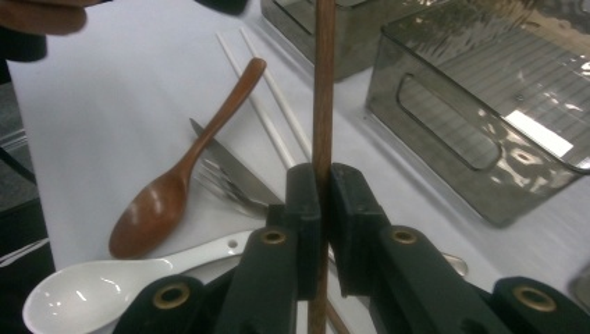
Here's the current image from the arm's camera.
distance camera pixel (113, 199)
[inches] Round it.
That's 9 in.
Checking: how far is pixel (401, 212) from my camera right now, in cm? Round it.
I'd estimate 22 cm.
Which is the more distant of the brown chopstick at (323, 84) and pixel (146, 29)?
Pixel (146, 29) is farther.
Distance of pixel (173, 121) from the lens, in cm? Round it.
27 cm, roughly.
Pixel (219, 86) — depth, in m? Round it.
Pixel (219, 86) sits about 0.30 m away.
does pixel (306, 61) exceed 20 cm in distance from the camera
yes
